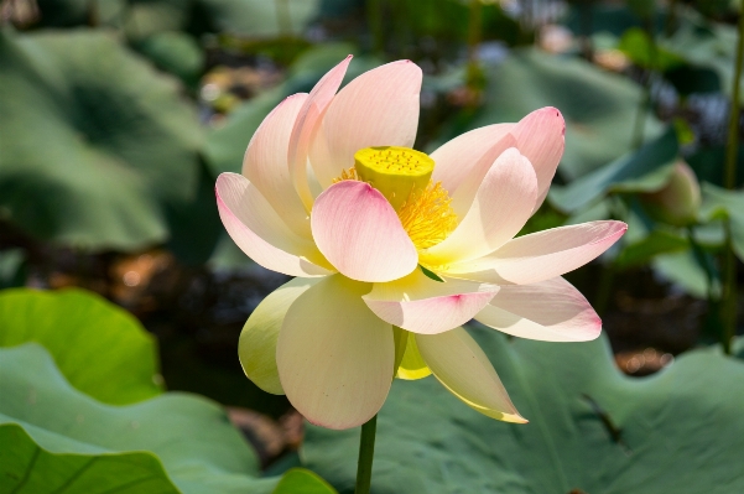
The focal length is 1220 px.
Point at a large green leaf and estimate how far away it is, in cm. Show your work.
Location: (573, 97)
Edges: (489, 74), (655, 134)
Span in pixels = √((655 - 489)² + (134 - 74)²) = 177 px
Physical span ≈ 24.1 cm
Depth = focal length · physical span / span in pixels = 1220 · 24.1 / 177 = 166.1 cm
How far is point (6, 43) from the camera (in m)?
1.52
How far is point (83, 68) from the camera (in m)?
1.60
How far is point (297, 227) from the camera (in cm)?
59.3
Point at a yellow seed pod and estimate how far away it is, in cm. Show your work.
Location: (394, 171)
Edges: (354, 162), (428, 180)
Span in pixels = √((428 - 354)² + (180 - 162)²) = 76 px
Physical span ≈ 3.7 cm
Depth = focal length · physical span / span in pixels = 1220 · 3.7 / 76 = 59.4 cm
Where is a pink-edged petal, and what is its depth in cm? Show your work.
Location: (541, 255)
Edges: (447, 275), (625, 228)
Span in pixels = √((625 - 447)² + (275 - 228)²) = 184 px
Physical span ≈ 8.4 cm
Depth = focal length · physical span / span in pixels = 1220 · 8.4 / 184 = 55.7 cm
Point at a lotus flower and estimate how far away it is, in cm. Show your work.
Location: (399, 247)
Edges: (224, 224), (603, 250)
Span in pixels = √((603 - 224)² + (250 - 224)²) = 380 px
Physical span ≈ 17.5 cm
Depth = focal length · physical span / span in pixels = 1220 · 17.5 / 380 = 56.2 cm
